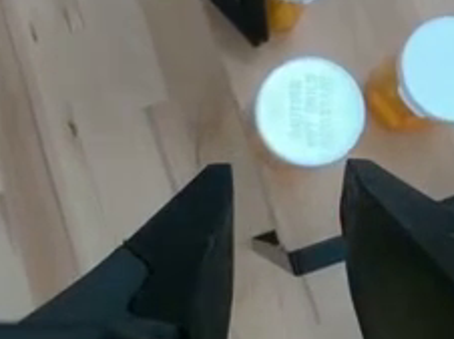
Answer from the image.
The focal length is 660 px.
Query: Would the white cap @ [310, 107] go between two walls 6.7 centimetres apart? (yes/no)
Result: Yes.
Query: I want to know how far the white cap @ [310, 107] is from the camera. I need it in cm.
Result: 26.7
